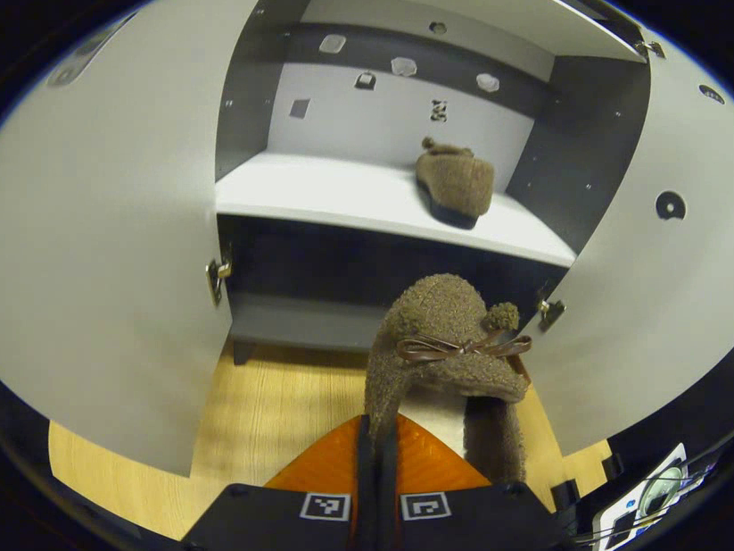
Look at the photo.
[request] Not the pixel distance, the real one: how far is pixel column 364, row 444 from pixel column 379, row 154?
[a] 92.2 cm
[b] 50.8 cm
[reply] b
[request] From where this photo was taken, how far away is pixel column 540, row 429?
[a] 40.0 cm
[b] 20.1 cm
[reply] a
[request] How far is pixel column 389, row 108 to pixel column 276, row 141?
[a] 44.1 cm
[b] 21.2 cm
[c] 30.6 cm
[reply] b
